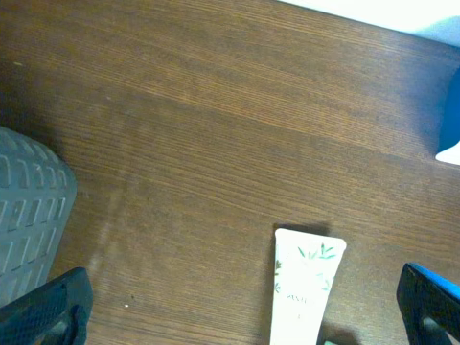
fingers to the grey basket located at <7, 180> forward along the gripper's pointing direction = 11.9 cm
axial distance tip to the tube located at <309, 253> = 19.1 cm
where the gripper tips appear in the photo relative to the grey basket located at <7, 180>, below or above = Below
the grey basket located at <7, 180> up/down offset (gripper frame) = Down: 2.7 cm
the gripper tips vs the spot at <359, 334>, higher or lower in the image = Higher
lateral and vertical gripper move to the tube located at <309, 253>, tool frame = Right: 6.6 cm and down: 15.2 cm
